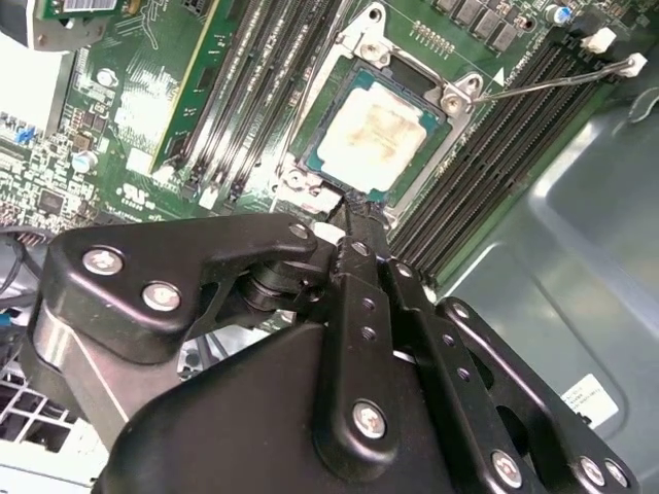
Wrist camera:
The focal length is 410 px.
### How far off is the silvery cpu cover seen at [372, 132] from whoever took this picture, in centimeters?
Approx. 19.5 cm

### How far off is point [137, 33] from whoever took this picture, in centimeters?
Approx. 17.6 cm

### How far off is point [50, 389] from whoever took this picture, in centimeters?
Approx. 7.3 cm

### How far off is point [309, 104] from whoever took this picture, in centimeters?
Approx. 19.4 cm

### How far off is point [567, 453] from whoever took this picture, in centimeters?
Approx. 8.3 cm

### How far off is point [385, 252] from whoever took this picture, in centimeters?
Approx. 14.1 cm

